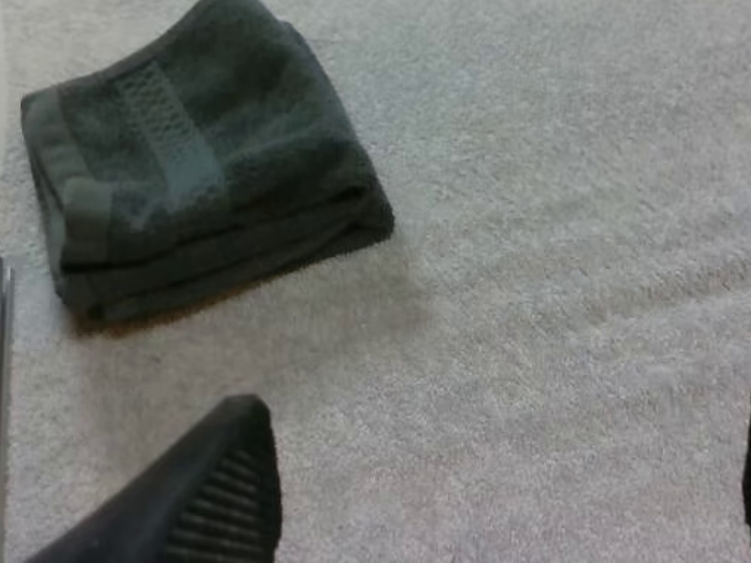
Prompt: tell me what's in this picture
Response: a dark greenish towel, folded up, sits on a pale, carpet-like surface, with black gripper parts showing at the edges.

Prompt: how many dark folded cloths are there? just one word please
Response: one

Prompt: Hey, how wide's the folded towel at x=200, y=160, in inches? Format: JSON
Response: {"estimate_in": 5.9}

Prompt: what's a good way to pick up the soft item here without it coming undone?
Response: pinch through all of its layers at once and lift slowly so it stays folded.

